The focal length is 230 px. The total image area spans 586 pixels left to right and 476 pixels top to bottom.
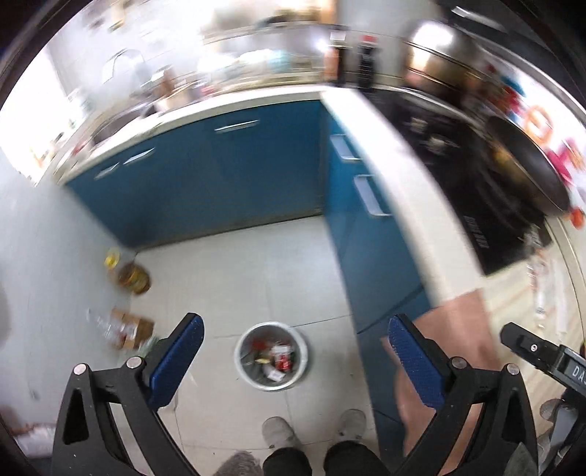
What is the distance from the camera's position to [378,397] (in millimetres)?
672

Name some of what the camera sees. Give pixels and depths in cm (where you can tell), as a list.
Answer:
- dark pan [527, 168]
- round white trash bin [272, 357]: 83.0 cm
- yellowish jar [134, 278]: 99.5 cm
- white desk [399, 176]: 40.1 cm
- pale tiled floor [264, 256]: 119.0 cm

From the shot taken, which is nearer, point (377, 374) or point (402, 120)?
point (402, 120)

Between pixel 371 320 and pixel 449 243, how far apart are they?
43.4 centimetres

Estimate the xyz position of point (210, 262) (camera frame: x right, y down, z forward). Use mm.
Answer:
(-476, 76, 1189)

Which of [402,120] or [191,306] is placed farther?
[191,306]

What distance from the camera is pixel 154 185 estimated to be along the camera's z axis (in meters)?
0.83

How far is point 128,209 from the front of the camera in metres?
0.89

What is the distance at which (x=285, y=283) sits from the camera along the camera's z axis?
1.11m

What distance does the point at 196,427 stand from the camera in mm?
743

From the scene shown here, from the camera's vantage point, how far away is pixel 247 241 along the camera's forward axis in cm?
124.4

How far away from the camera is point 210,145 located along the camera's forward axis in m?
0.74

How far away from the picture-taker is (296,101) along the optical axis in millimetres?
661

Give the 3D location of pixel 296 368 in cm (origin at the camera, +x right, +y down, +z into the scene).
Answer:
(0.4, 44.9, 75.6)

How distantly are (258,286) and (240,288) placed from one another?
0.298 ft

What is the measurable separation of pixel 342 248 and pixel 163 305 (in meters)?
0.99

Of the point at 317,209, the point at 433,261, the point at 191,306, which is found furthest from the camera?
the point at 317,209

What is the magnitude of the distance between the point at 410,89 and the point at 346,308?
3.075 feet
